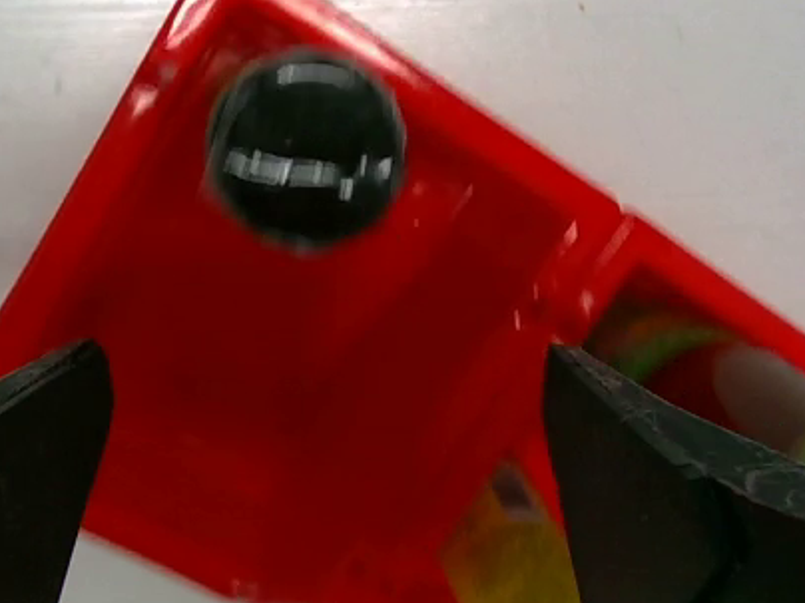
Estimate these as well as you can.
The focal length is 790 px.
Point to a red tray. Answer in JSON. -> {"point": [224, 389]}
